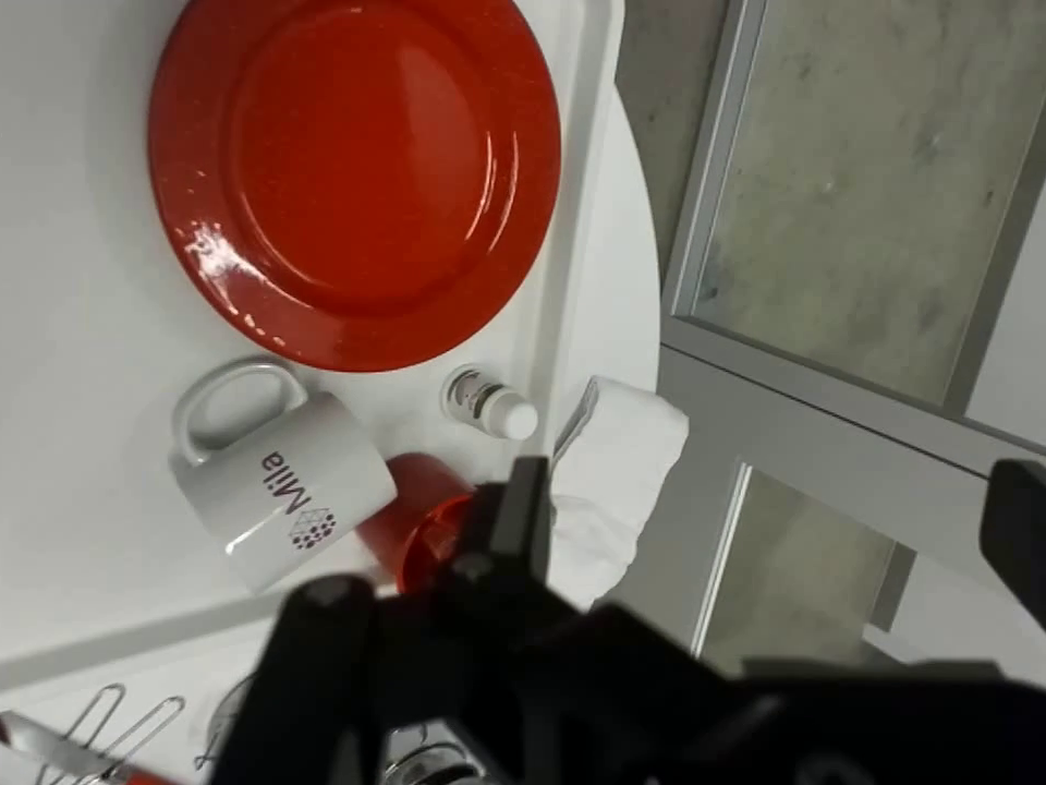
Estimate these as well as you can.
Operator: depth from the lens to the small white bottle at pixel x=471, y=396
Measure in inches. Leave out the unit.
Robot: 21.7
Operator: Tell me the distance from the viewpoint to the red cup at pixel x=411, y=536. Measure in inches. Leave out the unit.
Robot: 19.7
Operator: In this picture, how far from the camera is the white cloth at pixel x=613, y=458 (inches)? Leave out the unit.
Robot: 27.5
